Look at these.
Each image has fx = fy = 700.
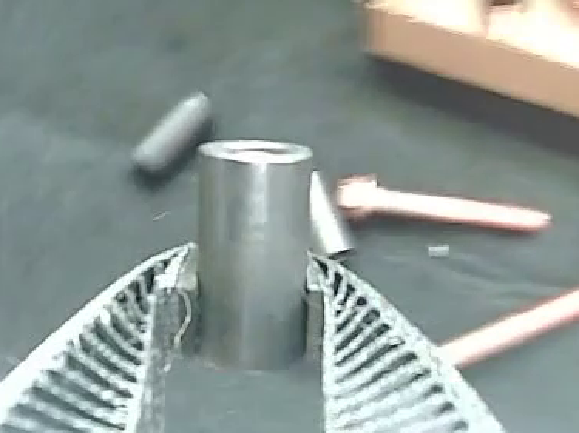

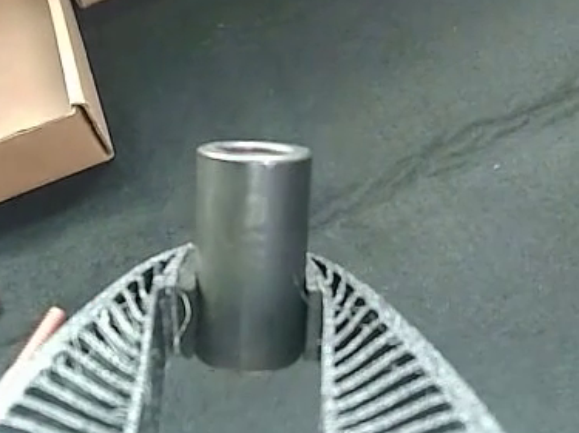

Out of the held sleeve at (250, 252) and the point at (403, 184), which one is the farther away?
The point at (403, 184)
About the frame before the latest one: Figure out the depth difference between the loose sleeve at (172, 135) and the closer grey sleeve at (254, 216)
Approximately 0.188 m
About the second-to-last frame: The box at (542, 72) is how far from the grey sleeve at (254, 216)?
Approximately 0.203 m
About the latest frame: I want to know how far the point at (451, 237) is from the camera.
Approximately 0.287 m
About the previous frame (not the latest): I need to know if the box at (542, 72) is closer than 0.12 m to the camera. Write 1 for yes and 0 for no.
0
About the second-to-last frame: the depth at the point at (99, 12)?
Approximately 0.352 m
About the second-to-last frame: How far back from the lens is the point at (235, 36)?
Approximately 0.334 m
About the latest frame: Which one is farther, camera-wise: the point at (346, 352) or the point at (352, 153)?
The point at (352, 153)
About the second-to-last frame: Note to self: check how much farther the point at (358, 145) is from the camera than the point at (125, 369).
Approximately 0.206 m
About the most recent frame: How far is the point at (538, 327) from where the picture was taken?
Approximately 0.263 m
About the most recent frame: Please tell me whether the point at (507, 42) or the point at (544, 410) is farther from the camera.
The point at (507, 42)
